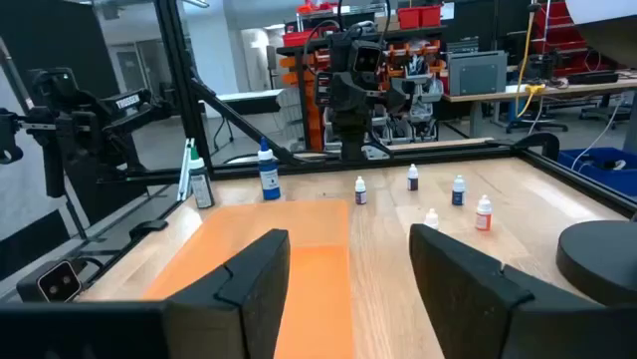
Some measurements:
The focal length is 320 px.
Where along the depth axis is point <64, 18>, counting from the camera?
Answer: Roughly 224.4 cm.
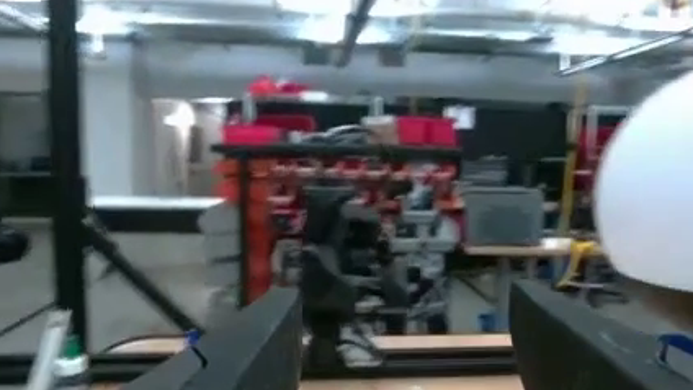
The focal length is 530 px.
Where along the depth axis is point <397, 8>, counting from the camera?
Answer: Roughly 466.2 cm.
